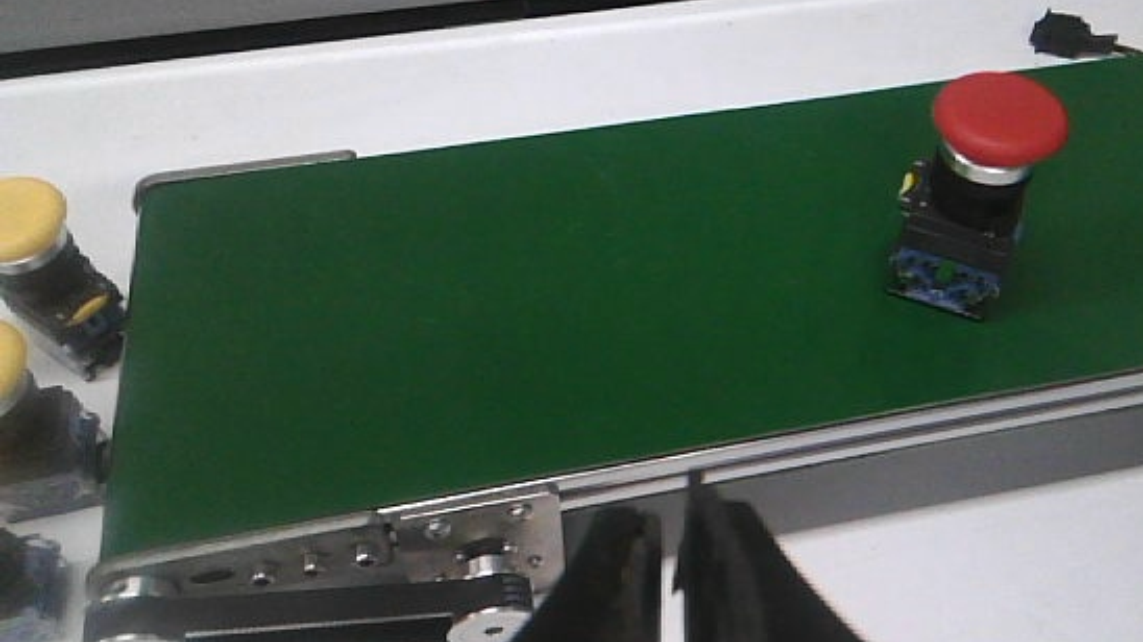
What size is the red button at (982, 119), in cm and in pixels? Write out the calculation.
True size: about 3.7 cm
Edges: (935, 119), (1066, 119)
Size in pixels = 1066 - 935 = 131 px
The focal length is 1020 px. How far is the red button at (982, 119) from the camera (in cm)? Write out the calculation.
Distance from the camera = focal length * true size / size in pixels = 1020 * 3.7 / 131 = 28.8 cm
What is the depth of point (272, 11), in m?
0.527
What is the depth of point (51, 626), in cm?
33.8
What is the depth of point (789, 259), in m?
0.362
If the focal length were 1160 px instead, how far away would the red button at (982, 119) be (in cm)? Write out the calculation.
Distance from the camera = focal length * true size / size in pixels = 1160 * 3.7 / 131 = 32.8 cm
